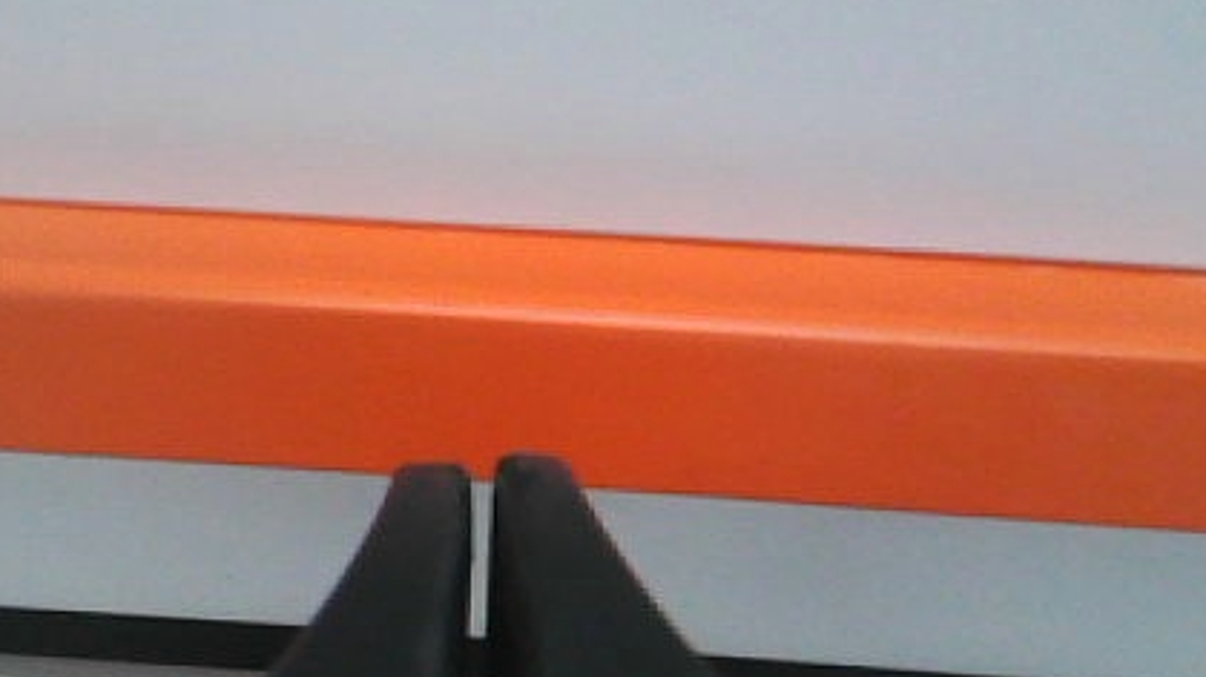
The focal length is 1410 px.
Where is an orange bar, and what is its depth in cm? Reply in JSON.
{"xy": [739, 371], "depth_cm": 16.7}
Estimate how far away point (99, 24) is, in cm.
18.2
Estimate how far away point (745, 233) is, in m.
0.189
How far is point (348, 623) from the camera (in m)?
0.087
